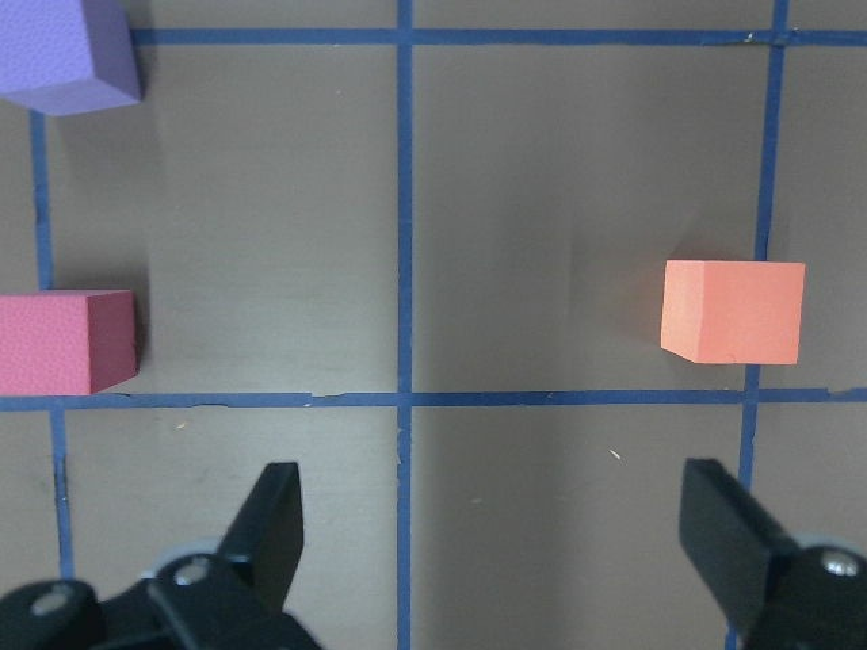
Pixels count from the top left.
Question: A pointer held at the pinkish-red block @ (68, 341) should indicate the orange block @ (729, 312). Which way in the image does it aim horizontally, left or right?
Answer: Right

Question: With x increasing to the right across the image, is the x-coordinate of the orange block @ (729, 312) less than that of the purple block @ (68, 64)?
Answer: No

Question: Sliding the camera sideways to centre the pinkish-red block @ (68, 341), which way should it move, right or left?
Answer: Left

